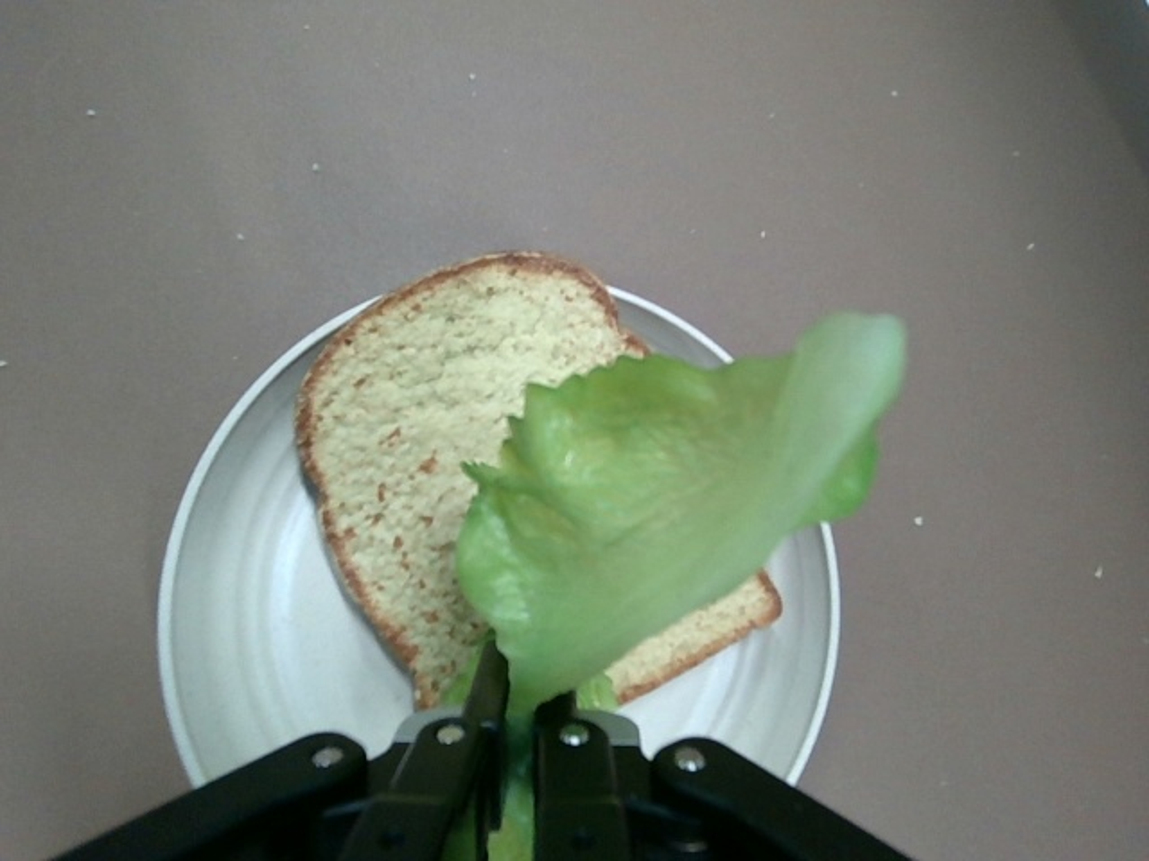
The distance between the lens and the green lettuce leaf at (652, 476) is 128mm.
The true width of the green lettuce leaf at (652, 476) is 48mm.
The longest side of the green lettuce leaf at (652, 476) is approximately 93mm.
